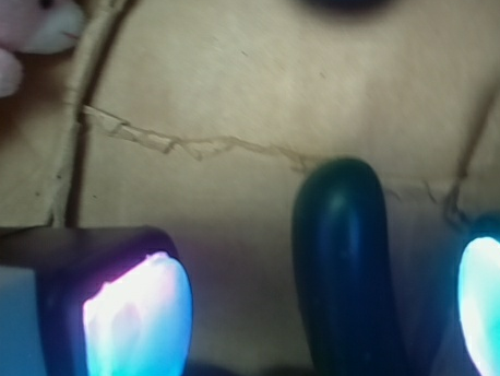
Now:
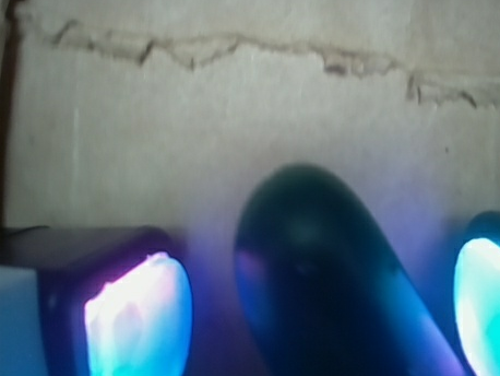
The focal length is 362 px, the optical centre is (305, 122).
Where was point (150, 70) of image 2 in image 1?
[172, 159]
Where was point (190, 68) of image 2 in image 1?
[198, 160]
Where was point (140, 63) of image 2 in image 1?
[165, 154]
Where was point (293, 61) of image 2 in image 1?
[268, 160]
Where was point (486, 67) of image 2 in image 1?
[413, 172]
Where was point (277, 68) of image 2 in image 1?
[258, 163]
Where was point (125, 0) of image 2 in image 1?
[157, 108]
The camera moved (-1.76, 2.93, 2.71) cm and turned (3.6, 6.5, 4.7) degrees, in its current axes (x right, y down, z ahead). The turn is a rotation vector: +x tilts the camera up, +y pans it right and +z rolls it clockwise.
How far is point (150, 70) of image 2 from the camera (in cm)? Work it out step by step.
Match in image 1: (172, 159)
Lens distortion: small
Without the rotation = (172, 159) rotated by (-3.6, -6.5, -4.7) degrees = (126, 198)
Disparity in y = 198 - 70 = 128 px
Pixels from centre = 198 - 122 = 76 px
Depth = (focal length * move down - pixels from centre * move ahead) / disparity = (362 * 2.93 - 76 * 2.71) / 128 = (1060.66 - 205.96) / 128 = 854.7 / 128 = 6.7 cm
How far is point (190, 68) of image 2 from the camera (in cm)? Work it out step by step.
Match in image 1: (198, 160)
Lens distortion: small
Without the rotation = (198, 160) rotated by (-3.6, -6.5, -4.7) degrees = (155, 196)
Disparity in y = 196 - 68 = 128 px
Pixels from centre = 196 - 122 = 74 px
Depth = (focal length * move down - pixels from centre * move ahead) / disparity = (362 * 2.93 - 74 * 2.71) / 128 = (1060.66 - 200.54) / 128 = 860.12 / 128 = 6.7 cm
